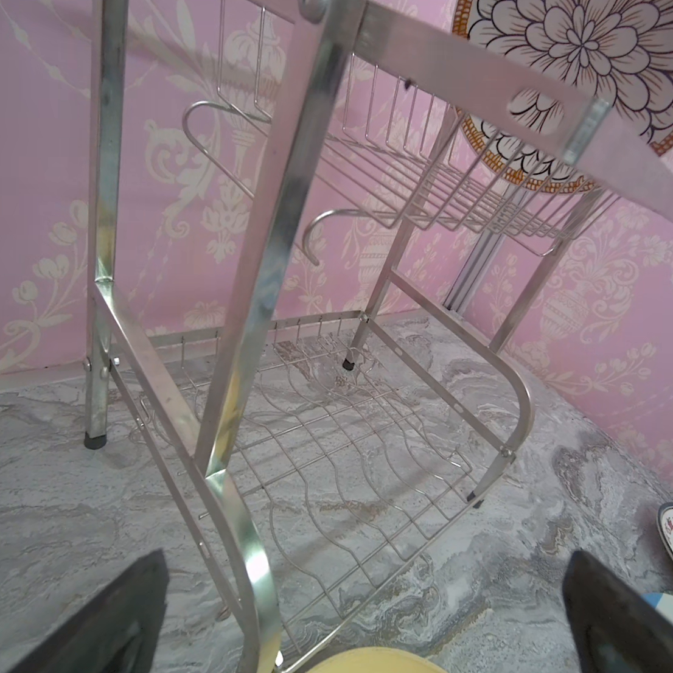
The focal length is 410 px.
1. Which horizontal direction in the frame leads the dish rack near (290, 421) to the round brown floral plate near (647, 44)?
right
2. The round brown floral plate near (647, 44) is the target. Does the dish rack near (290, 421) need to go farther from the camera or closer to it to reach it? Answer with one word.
closer
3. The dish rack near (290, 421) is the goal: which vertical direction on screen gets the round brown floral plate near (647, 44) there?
down
